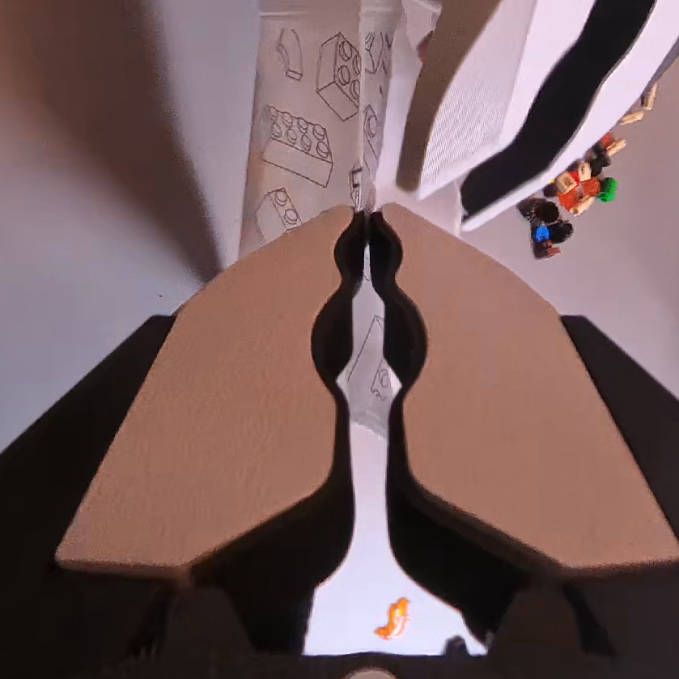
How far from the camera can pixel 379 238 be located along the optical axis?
117 millimetres

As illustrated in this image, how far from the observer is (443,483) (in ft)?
0.242

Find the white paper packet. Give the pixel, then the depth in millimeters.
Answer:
(310, 116), 143 millimeters

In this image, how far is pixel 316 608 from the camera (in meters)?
0.237

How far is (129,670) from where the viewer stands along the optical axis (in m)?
0.057

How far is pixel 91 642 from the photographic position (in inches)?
2.47

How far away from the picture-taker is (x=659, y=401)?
0.267 ft

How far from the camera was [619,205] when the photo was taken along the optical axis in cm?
32.5

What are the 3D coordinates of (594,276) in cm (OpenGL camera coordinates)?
(12.8, 3.3, -31.5)

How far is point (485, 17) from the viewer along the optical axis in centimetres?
10.4
